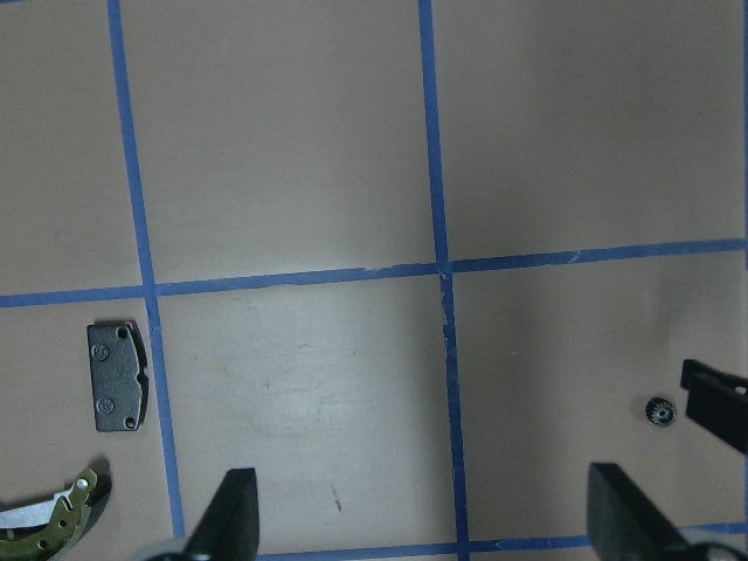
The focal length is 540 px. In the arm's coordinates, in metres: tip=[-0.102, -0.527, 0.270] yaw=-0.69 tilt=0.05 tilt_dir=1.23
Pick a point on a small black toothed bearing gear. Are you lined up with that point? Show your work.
Small black toothed bearing gear: at (660, 411)
Where the gripper would land: (401, 328)
Offset right in the image ≈ 0.210 m
Offset up in the image ≈ -0.073 m
Image right, in the arm's axes = (cos(yaw), sin(yaw)) = (cos(-0.69), sin(-0.69)) = (0.771, -0.637)
Image up, in the arm's axes = (-sin(yaw), cos(yaw)) = (0.637, 0.771)
Move = offset right × image right + offset up × image up = 0.210 × (0.771, -0.637) + (-0.073) × (0.637, 0.771) = (0.115, -0.190) m
New position = tip + move = (-0.102, -0.527) + (0.115, -0.190) = (0.013, -0.717) m
Length of the move = √(0.115² + (-0.190)²) = 0.222 m
Lined up (within 0.02 m)? 0.222 ≥ 0.02, so no
